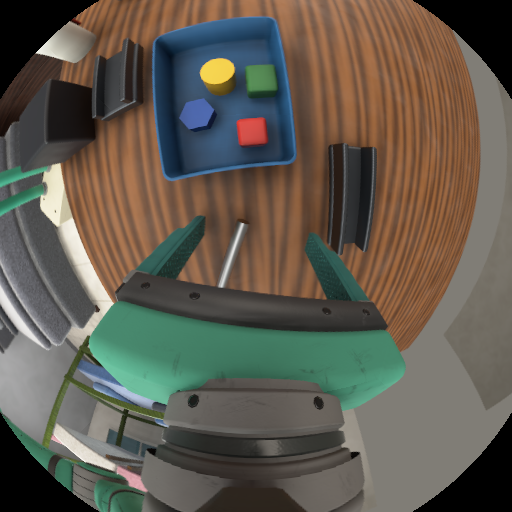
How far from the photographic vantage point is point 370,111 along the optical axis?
5.66 inches

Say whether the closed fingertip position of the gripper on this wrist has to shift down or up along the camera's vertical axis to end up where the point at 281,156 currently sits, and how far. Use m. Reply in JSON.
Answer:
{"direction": "up", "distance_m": 0.082}

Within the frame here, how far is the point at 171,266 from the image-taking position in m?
0.12

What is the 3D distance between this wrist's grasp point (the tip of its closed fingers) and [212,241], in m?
0.06

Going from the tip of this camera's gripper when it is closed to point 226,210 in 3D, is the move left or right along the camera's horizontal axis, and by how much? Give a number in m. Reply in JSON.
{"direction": "left", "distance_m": 0.036}

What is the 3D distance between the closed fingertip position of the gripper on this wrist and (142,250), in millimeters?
167

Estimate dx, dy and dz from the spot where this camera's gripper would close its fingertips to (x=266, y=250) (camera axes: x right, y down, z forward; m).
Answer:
(0.013, 0.019, 0.030)

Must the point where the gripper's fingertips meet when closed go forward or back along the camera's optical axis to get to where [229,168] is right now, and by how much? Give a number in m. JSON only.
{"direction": "back", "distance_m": 0.067}

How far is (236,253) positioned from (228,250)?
1.0 cm

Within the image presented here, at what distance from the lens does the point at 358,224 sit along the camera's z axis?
205 millimetres

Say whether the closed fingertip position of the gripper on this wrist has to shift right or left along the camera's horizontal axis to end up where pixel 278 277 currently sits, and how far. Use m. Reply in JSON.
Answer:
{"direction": "right", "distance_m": 0.032}

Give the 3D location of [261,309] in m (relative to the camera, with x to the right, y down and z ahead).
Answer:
(0.002, 0.022, 0.071)

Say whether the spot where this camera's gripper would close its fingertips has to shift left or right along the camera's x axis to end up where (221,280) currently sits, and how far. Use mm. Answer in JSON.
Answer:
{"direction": "left", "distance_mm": 47}

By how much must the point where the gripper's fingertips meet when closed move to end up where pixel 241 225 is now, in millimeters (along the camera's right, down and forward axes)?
(-17, -8, -5)

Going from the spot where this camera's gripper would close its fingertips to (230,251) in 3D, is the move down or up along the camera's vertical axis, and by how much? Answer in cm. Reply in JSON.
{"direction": "down", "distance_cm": 2.1}

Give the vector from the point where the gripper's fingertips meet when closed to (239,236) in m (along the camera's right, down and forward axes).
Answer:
(-0.020, 0.004, 0.001)

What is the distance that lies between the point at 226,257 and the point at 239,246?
23 mm

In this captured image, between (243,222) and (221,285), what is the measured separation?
0.09 metres

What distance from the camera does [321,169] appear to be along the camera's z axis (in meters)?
0.19

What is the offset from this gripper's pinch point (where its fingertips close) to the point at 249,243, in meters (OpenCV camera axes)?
(-0.009, 0.011, 0.023)
